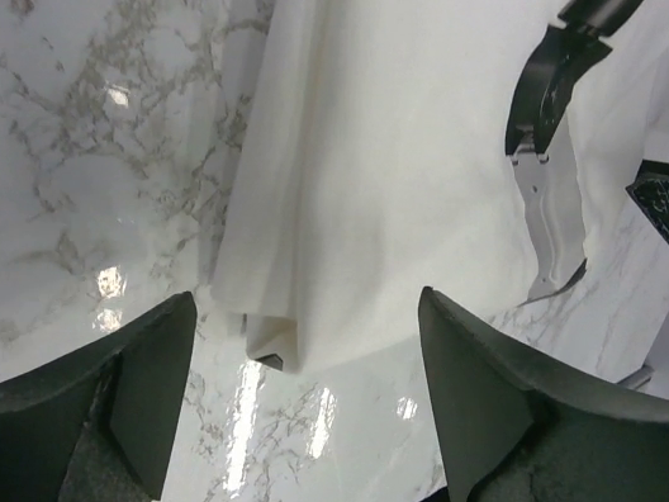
Looking through the camera, the white cloth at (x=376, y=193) is about 167 millimeters away.
Centering the tool tip on the white cloth calls for a sideways translation of 24 millimeters to the right.
